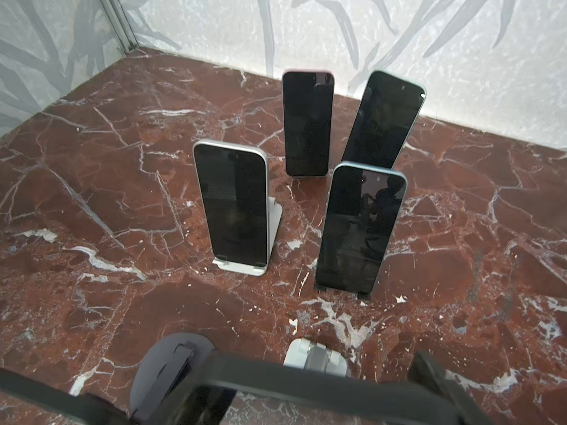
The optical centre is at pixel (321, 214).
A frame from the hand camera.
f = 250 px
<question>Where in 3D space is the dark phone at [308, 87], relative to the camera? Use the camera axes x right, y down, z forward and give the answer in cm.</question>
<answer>(-0.9, -16.9, 33.4)</answer>
